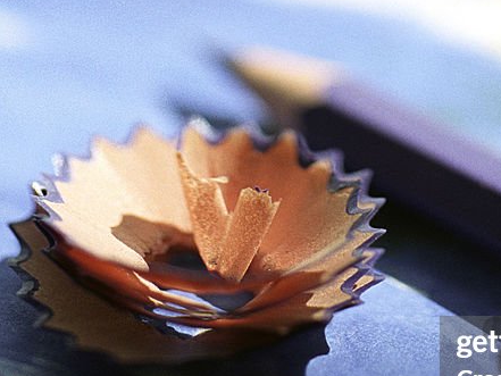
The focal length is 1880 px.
Query: whats closer to the camera the pencil shaving @ (197, 240) or the sharpened pencil tip
Result: It's the pencil shaving.
Query: Tell me how long the pencil shaving @ (197, 240) is, end to end.
Result: I'd say 22 mm.
